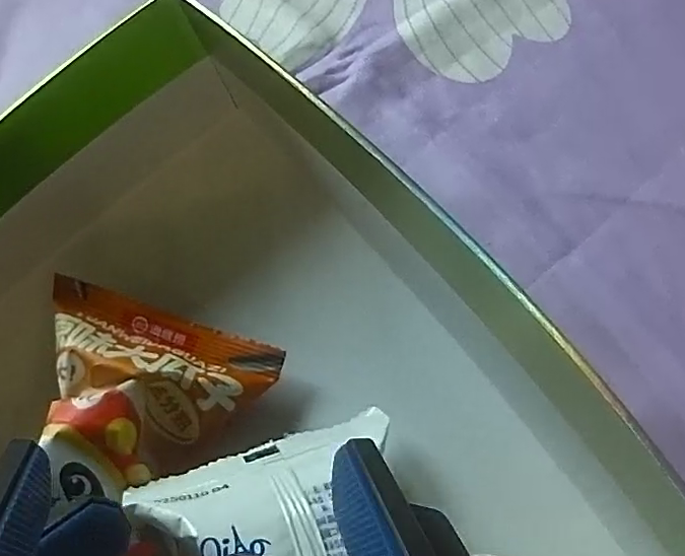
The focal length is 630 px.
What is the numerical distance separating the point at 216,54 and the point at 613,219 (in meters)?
0.157

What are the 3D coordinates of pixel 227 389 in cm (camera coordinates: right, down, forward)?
(-3.4, 3.4, 18.6)

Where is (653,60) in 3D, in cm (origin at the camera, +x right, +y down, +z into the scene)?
(14.7, -9.6, 24.9)

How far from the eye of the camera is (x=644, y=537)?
0.526 ft

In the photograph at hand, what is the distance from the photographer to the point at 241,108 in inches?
9.78

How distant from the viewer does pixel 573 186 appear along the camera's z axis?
22.7 cm

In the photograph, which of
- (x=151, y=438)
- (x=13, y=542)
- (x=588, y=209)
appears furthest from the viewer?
(x=588, y=209)

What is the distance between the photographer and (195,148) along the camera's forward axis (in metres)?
0.251

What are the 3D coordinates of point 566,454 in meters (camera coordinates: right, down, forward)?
(0.070, 0.052, 0.178)

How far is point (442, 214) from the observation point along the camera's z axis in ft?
0.464

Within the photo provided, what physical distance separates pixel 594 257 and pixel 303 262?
10.6 cm

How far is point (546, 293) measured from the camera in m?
0.212

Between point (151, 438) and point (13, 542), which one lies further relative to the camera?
point (151, 438)

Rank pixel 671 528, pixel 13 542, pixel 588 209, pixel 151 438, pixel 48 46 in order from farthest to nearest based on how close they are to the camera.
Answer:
1. pixel 48 46
2. pixel 588 209
3. pixel 151 438
4. pixel 671 528
5. pixel 13 542

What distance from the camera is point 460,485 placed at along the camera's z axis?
18.6cm

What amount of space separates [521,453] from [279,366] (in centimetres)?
8.3

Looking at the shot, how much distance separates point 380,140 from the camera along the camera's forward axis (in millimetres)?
244

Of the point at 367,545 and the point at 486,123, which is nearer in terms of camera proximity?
the point at 367,545

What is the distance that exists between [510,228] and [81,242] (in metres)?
0.171

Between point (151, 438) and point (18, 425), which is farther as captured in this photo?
point (18, 425)

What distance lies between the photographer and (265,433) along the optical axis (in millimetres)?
202

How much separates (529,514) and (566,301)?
73mm

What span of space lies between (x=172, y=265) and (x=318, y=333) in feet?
0.212
